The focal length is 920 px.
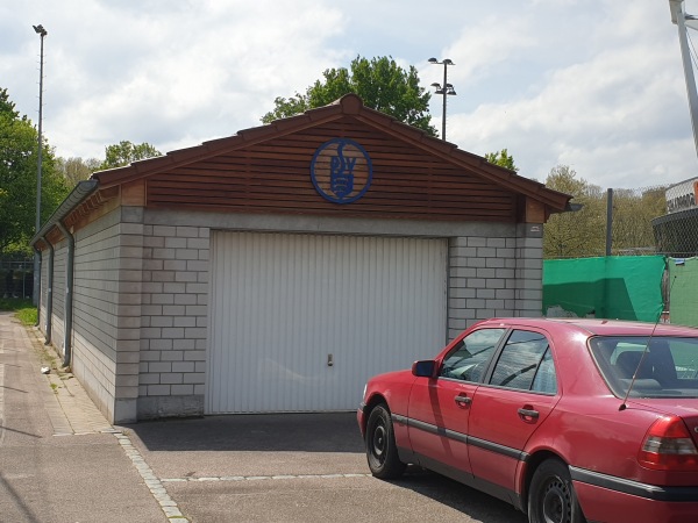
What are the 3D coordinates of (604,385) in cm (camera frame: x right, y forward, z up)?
(154, 557, -75)

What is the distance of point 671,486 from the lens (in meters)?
4.92

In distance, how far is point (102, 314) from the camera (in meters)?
12.8

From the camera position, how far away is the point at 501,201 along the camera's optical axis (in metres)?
12.6

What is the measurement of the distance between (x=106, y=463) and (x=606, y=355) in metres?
5.05

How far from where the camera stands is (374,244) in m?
12.6

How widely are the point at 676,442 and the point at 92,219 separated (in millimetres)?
11197

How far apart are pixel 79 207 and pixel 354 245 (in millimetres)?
4764

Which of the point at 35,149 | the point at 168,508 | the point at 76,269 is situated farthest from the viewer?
the point at 35,149

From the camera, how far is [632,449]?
16.6 feet

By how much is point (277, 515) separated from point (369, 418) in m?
1.90

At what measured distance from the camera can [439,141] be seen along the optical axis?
12.2 m

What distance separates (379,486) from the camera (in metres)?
7.85

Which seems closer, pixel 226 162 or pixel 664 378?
pixel 664 378

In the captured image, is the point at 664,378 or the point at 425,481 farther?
the point at 425,481

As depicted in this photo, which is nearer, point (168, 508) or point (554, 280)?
point (168, 508)

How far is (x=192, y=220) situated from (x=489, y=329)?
5.46 metres

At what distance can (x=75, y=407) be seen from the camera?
1293cm

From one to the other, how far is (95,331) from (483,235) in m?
5.80

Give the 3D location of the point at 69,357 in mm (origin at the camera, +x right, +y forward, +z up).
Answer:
(-5493, 18141, -1884)

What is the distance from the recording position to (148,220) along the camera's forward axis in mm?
11305

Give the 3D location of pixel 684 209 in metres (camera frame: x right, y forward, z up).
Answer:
(4.35, 11.98, 0.67)

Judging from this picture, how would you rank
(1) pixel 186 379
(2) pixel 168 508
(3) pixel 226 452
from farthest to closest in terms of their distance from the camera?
(1) pixel 186 379, (3) pixel 226 452, (2) pixel 168 508
